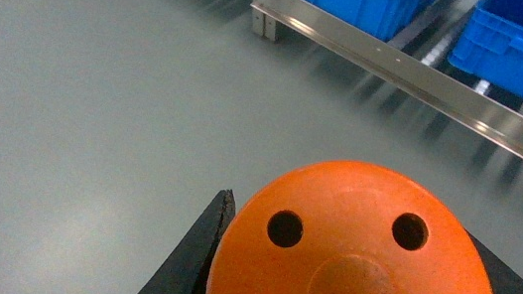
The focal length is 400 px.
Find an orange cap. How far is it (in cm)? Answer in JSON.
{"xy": [344, 254], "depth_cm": 6.6}
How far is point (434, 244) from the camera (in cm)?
6.7
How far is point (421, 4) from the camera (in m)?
1.175
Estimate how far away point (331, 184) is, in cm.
7.0
